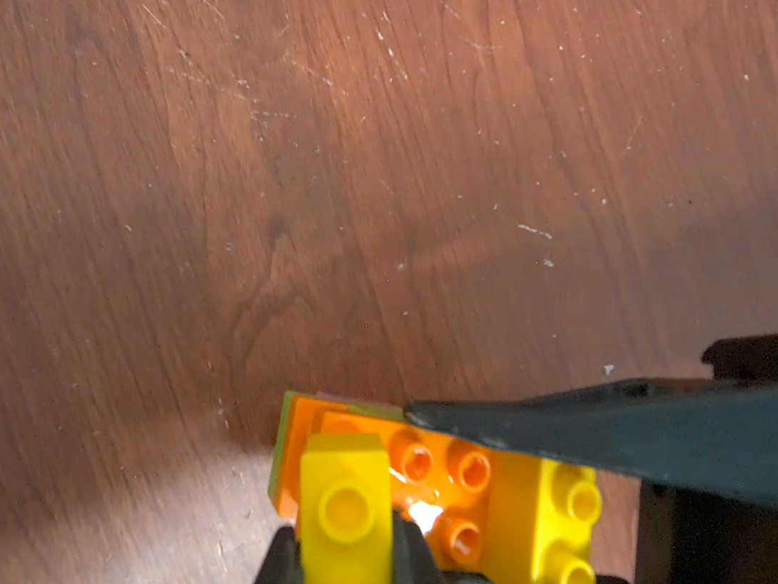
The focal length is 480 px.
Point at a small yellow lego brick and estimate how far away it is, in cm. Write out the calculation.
Location: (342, 495)
Edge pixels: (301, 549), (392, 545)
Size in the image = √((392 - 301)² + (549 - 545)²) = 91 px
Real size ≈ 1.4 cm
Distance from the camera = focal length × real size / size in the image = 480 × 1.4 / 91 = 7.4 cm
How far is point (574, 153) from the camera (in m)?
0.233
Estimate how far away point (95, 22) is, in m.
0.170
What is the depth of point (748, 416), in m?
0.094
